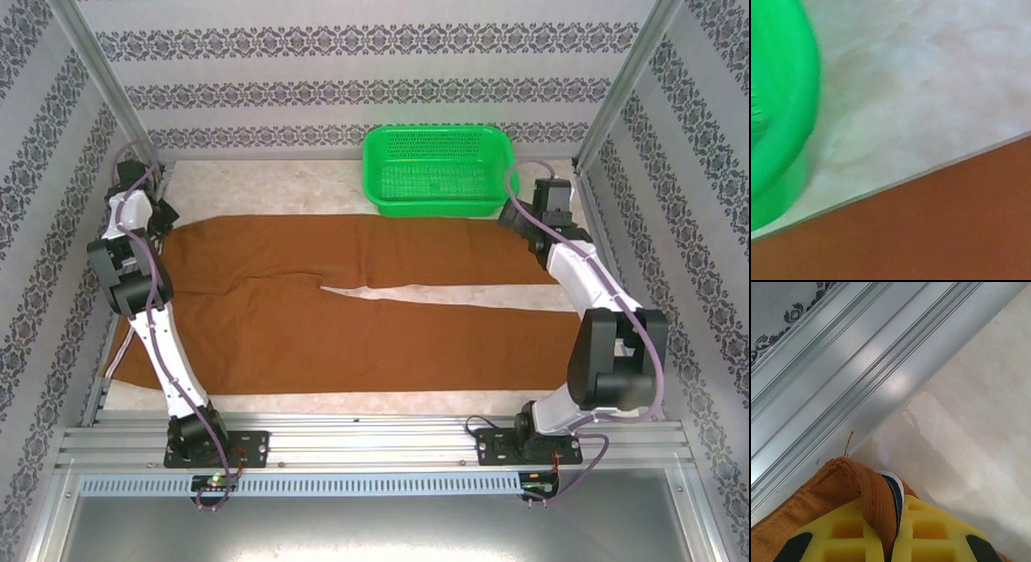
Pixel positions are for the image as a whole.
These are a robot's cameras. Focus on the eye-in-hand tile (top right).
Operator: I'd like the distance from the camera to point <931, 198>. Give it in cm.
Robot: That's 26.7 centimeters.
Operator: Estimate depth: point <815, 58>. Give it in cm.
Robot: Maybe 20.4 centimeters.
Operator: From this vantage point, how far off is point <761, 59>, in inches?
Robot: It's roughly 12.9 inches from the lens.
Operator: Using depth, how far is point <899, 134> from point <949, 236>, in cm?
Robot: Looks like 7.1 centimeters.
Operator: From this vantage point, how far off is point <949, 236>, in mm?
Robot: It's about 254 millimeters away.
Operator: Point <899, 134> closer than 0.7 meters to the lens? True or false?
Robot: True
